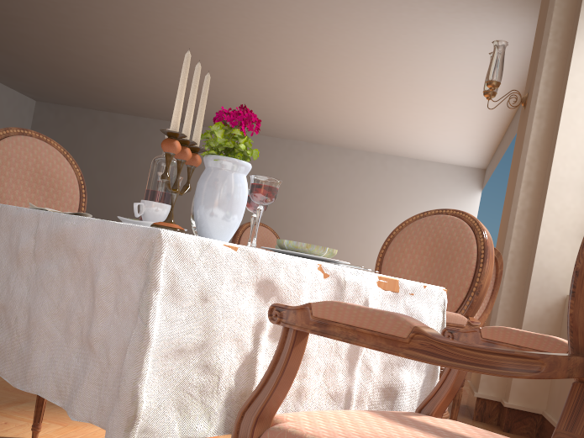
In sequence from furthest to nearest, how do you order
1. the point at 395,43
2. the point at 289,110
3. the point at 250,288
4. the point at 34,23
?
the point at 289,110, the point at 34,23, the point at 395,43, the point at 250,288

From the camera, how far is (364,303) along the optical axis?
139 centimetres

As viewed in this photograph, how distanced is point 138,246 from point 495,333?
0.67 m

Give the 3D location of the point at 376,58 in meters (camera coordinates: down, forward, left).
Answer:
(-2.38, 11.28, -1.26)

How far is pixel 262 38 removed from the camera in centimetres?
1133

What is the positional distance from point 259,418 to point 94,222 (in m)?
0.40

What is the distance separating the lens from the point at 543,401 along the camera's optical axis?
13.2 feet

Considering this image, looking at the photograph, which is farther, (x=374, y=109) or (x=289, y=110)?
(x=289, y=110)

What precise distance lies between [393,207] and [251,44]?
8.10 m

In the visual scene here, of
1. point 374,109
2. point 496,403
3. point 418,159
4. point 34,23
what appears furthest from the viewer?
point 418,159

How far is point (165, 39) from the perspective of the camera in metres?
12.3

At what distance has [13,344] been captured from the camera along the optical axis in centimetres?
129

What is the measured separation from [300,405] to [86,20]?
38.8ft

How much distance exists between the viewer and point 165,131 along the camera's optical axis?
1.30m

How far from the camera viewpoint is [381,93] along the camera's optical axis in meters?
13.2

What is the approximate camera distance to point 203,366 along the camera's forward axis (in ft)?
3.68

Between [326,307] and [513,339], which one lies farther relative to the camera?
[513,339]

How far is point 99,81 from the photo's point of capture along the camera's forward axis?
1658cm

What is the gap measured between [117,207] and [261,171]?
13.3ft

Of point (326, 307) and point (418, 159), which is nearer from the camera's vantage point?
point (326, 307)

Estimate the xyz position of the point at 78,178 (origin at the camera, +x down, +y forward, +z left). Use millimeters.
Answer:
(-126, 2341, 669)

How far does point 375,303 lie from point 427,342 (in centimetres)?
52

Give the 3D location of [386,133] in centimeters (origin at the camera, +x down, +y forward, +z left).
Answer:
(-186, 1646, -205)
